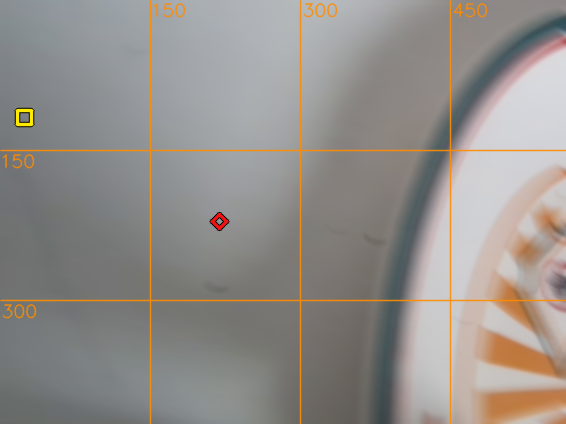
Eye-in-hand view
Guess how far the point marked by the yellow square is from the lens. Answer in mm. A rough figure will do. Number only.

85

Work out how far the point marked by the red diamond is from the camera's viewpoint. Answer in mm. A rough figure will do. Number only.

91

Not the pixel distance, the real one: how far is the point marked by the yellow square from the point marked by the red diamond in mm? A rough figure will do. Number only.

27

